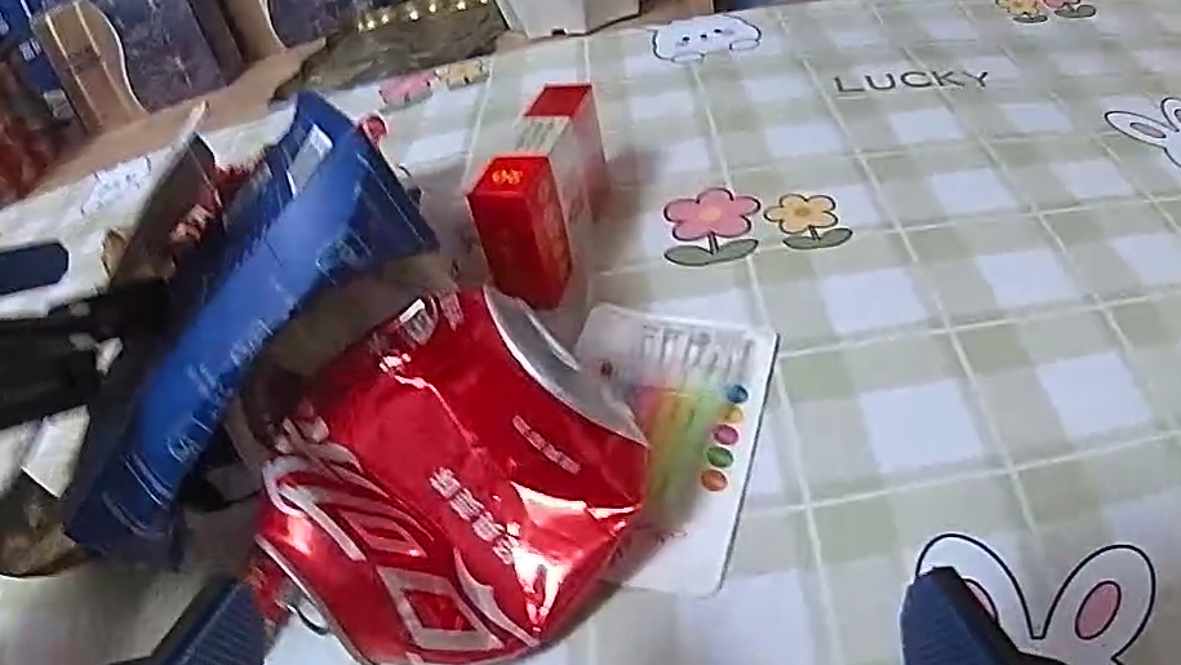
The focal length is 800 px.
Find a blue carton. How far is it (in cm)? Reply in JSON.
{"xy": [249, 335], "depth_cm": 19.4}
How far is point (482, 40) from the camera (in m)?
0.64
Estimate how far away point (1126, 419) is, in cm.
22.0
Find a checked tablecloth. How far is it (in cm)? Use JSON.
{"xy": [1035, 309], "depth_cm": 26.3}
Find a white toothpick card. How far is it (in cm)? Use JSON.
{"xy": [701, 437], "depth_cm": 25.6}
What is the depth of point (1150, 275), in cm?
26.0
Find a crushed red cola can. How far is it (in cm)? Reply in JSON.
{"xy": [457, 502], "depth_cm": 21.1}
